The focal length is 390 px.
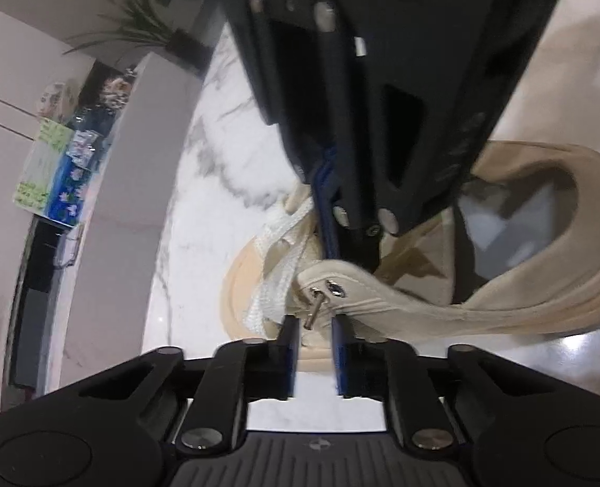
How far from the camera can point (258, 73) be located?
4.76 inches

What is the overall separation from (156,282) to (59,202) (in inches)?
46.81

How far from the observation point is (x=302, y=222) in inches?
6.28

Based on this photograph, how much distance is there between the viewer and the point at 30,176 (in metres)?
1.256

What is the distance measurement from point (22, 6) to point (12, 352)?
148.9 centimetres

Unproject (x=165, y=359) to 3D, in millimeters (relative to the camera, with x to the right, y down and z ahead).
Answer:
(-36, 31, 97)

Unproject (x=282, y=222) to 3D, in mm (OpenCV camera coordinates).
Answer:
(-8, -9, 173)

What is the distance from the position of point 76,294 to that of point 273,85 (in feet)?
4.347

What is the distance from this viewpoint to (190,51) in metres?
1.614

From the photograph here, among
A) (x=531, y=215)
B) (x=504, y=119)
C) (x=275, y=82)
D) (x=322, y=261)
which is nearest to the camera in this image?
(x=275, y=82)

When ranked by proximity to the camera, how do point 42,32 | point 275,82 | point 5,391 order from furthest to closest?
point 42,32
point 5,391
point 275,82

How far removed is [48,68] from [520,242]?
1.824 m

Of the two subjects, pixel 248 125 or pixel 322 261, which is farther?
pixel 248 125

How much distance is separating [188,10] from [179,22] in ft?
0.400

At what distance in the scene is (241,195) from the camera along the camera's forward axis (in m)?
0.373

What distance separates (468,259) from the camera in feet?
0.637

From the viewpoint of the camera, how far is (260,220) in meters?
0.340

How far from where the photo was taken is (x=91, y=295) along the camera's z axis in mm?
1214

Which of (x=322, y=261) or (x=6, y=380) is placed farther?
(x=6, y=380)

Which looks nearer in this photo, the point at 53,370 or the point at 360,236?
the point at 360,236

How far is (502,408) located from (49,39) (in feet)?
6.358

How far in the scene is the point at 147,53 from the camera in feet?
4.814

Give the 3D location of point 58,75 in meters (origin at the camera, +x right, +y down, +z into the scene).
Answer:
(-1.058, -0.711, 1.352)
